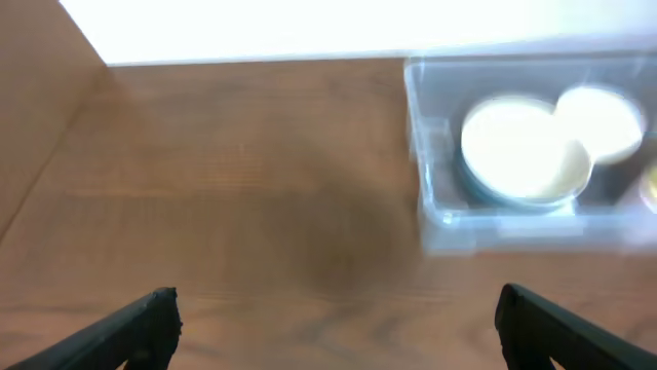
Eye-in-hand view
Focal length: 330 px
With the gripper as reference, the container @ (466, 225) sits to the right.
From the viewpoint of this photo, the container @ (466, 225) is 358 mm away.
